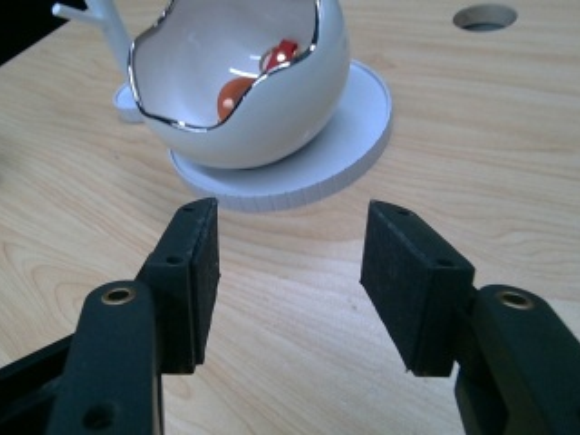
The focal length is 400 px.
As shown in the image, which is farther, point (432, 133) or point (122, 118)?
point (122, 118)

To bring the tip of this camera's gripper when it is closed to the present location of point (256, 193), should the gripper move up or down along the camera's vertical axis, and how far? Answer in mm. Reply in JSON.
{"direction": "up", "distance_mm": 22}

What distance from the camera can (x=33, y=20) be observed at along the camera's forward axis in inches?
25.76

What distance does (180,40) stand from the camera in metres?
0.27

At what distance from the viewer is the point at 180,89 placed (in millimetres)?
276

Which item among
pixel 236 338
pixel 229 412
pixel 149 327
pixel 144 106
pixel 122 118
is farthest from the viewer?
pixel 122 118

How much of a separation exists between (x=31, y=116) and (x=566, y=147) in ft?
1.55

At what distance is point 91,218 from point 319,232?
0.560 feet

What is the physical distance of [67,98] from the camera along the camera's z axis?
16.12 inches

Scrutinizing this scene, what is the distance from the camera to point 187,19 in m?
0.27

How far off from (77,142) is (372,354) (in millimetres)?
317

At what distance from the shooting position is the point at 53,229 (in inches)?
11.07

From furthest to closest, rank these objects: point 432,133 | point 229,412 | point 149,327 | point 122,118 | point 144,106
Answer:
point 122,118 > point 432,133 > point 144,106 > point 229,412 > point 149,327

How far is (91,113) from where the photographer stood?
14.91 inches

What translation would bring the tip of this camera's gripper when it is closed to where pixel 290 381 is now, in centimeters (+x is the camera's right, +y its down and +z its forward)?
(0.0, 7.0, 7.2)

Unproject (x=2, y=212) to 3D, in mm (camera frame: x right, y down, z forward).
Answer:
(-236, -4, 306)

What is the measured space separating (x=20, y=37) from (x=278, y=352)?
74.6 cm

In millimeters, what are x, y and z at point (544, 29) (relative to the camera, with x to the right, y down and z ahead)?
(201, -149, 326)

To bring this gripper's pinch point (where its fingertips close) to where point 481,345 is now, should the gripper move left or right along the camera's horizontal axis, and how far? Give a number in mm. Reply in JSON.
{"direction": "right", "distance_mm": 32}

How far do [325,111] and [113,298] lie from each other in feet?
0.59

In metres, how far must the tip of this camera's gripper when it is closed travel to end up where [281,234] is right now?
0.13

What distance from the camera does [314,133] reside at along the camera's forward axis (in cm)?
23.5

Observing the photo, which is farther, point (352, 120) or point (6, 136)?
point (6, 136)

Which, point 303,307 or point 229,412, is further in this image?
point 303,307

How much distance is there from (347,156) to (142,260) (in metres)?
0.15

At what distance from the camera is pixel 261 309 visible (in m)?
0.21

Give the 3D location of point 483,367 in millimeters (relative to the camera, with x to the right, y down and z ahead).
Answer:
(33, 26, 70)
